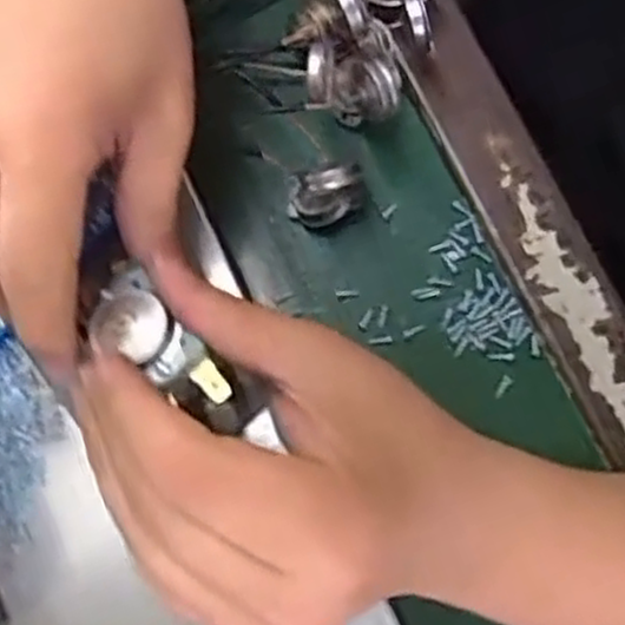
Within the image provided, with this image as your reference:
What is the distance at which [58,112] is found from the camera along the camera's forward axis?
22.7 cm

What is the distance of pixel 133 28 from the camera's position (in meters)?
0.245

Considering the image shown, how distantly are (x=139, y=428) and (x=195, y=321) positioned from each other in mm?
40

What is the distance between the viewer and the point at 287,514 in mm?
227

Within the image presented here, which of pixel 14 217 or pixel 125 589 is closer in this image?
pixel 14 217

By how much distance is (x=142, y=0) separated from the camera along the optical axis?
24.9cm

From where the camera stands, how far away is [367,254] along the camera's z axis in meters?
0.374

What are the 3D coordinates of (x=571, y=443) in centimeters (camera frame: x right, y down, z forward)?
(10.5, 5.2, 36.8)

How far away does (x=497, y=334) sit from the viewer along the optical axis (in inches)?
14.56

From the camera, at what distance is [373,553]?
0.767ft

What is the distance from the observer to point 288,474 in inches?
9.11

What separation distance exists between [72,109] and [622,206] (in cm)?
24.4

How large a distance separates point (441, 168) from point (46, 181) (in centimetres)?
19.7

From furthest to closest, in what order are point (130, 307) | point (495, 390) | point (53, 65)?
point (495, 390) → point (130, 307) → point (53, 65)

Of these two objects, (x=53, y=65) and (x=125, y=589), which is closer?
(x=53, y=65)

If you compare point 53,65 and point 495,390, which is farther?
point 495,390

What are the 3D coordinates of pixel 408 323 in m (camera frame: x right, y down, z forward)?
(0.040, 0.004, 0.370)

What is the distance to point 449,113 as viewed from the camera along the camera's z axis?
374 mm

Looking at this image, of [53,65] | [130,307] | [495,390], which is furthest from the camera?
[495,390]

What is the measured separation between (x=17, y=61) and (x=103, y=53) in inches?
0.98

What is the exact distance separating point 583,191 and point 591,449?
0.109m

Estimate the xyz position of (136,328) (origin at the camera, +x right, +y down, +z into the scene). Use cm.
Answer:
(-5.0, 0.4, 25.5)

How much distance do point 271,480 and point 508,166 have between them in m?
0.202
